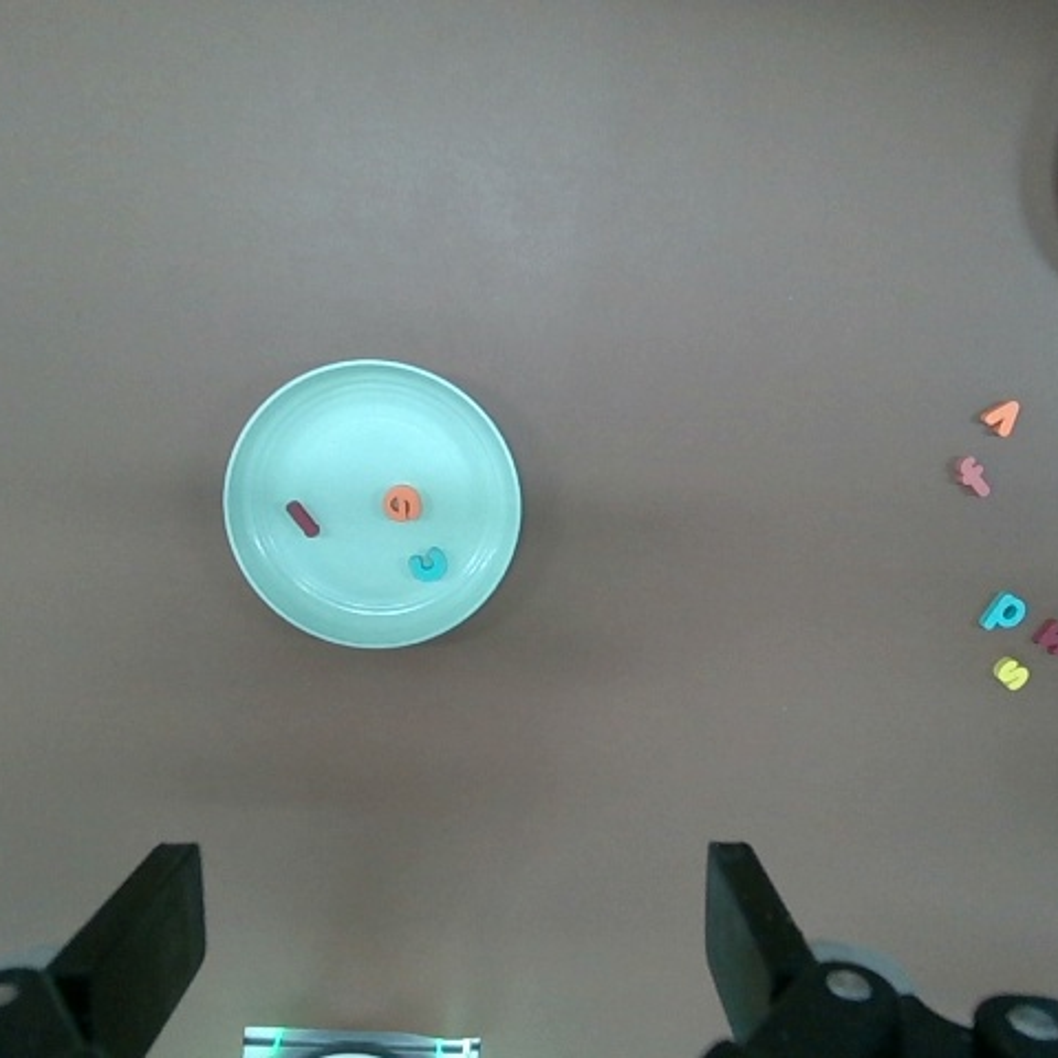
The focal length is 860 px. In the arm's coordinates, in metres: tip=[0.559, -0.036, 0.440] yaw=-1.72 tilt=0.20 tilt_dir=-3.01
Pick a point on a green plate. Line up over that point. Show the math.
Green plate: at (274, 598)
Where the gripper would land: (459, 454)
Error right in the image ≈ -0.130 m
Error up in the image ≈ -0.092 m
Image right, in the arm's axes = (cos(yaw), sin(yaw)) = (cos(-1.72), sin(-1.72)) = (-0.149, -0.989)
Image up, in the arm's axes = (-sin(yaw), cos(yaw)) = (0.989, -0.149)
Move = error right * image right + error up * image up = -0.130 * (-0.149, -0.989) + (-0.092) * (0.989, -0.149) = (-0.072, 0.142) m
Target = tip + move = (0.559, -0.036) + (-0.072, 0.142) = (0.487, 0.106) m
Length of the move = sqrt((-0.072)^2 + 0.142^2) = 0.159 m
Already lined up (within 0.02 m)? 0.159 >= 0.02, so no
